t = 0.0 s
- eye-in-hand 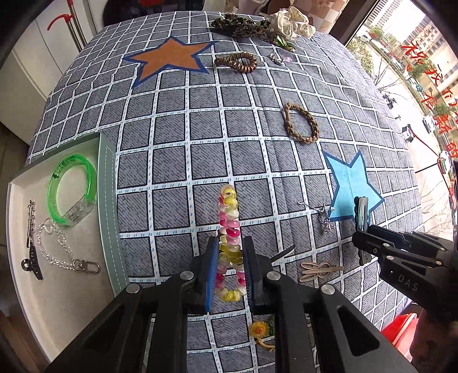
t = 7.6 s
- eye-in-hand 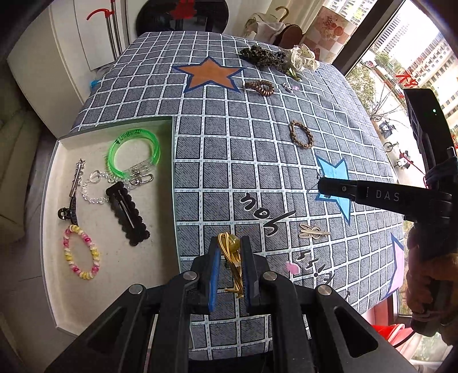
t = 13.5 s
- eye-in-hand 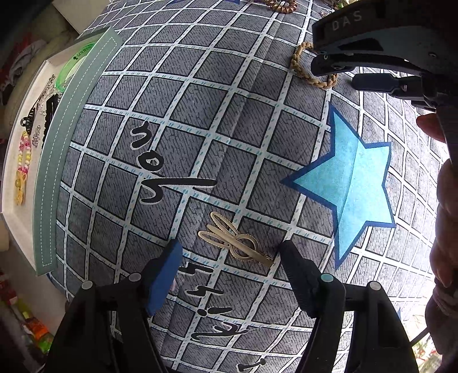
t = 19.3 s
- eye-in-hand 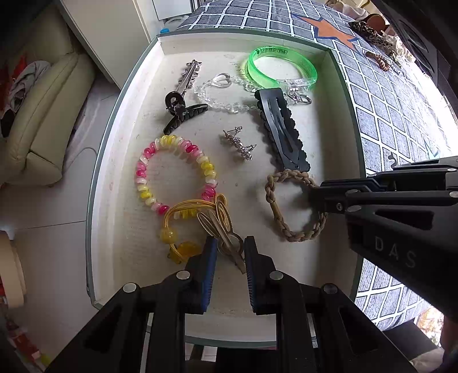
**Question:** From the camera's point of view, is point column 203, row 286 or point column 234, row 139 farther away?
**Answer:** point column 234, row 139

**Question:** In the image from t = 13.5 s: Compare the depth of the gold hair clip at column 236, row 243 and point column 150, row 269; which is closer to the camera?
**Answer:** point column 150, row 269

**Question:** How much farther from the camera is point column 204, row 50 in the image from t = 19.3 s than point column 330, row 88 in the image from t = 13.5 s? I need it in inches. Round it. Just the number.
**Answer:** 2

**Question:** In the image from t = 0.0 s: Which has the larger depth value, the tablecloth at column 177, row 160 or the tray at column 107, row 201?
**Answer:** tablecloth

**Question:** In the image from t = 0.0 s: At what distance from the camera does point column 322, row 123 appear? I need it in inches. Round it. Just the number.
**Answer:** 8

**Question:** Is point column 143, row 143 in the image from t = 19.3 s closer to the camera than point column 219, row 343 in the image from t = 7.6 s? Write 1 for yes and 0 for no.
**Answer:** 1

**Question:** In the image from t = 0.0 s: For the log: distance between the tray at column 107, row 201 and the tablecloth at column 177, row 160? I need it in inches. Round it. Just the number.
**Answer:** 3

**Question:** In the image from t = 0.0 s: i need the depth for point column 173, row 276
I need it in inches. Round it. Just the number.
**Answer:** 3

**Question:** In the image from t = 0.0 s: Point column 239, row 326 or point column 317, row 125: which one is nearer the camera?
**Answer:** point column 239, row 326

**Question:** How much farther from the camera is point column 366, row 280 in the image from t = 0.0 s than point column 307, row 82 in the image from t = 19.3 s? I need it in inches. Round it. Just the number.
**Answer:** 1

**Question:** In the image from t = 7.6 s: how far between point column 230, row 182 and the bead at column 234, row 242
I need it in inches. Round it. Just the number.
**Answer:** 5

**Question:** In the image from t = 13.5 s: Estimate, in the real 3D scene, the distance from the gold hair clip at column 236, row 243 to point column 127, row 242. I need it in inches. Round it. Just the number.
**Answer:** 3

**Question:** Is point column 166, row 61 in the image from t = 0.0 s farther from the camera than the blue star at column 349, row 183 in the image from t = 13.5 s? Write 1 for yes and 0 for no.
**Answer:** 1

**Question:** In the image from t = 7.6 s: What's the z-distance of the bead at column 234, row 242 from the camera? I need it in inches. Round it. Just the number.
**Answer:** 5

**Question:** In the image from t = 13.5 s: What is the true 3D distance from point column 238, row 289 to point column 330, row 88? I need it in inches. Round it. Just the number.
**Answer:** 7

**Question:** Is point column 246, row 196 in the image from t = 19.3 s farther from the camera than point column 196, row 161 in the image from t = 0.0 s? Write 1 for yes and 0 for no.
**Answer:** 0

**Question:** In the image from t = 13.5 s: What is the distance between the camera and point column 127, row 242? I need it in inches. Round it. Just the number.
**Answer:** 4

